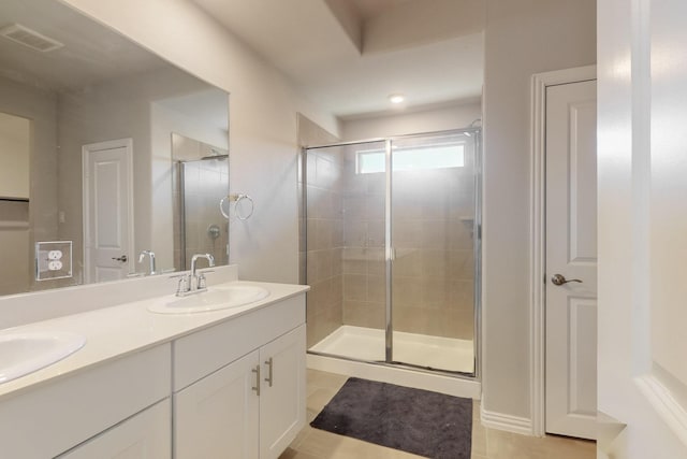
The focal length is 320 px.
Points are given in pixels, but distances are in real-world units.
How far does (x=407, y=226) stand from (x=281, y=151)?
1.42m

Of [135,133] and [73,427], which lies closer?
[73,427]

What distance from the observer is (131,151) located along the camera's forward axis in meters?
1.47

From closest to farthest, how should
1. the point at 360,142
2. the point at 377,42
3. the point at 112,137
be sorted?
the point at 112,137 < the point at 377,42 < the point at 360,142

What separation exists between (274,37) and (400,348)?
2.72 m

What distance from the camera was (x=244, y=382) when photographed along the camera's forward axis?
1296mm

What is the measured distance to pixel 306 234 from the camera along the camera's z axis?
2.87 meters

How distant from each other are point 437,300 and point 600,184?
276 centimetres

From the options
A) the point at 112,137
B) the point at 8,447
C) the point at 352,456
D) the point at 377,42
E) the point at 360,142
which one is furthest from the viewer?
the point at 360,142

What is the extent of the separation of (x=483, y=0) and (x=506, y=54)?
0.39 metres

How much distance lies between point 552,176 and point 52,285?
2.38 m

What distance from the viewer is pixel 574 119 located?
69.8 inches

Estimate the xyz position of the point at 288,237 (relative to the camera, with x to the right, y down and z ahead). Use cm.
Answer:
(-44, 6, 258)

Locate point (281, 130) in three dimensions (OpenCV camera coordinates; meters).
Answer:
(-0.48, -0.77, 2.49)

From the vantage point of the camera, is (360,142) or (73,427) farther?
(360,142)

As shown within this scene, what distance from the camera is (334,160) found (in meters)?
3.24

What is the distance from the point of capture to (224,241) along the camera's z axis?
194cm

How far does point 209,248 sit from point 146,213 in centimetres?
41

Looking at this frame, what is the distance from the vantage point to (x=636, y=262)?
41cm

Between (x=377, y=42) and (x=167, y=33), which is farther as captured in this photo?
(x=377, y=42)

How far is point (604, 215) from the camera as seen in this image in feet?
1.68

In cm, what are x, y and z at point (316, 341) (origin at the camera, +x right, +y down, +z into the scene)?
(-25, 103, 295)

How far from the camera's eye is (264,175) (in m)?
2.28
